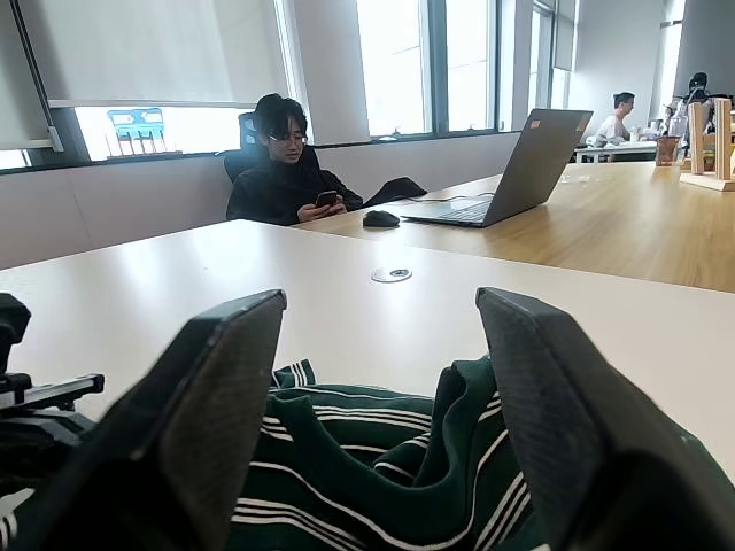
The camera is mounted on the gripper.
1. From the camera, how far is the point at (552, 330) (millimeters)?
68 millimeters
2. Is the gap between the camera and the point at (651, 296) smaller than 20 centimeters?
No
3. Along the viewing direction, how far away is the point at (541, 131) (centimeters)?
69.8 centimeters
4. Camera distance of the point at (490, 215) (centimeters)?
73.5 centimeters
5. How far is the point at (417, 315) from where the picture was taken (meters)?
0.378 meters
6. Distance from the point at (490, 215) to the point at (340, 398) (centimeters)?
63.8 centimeters
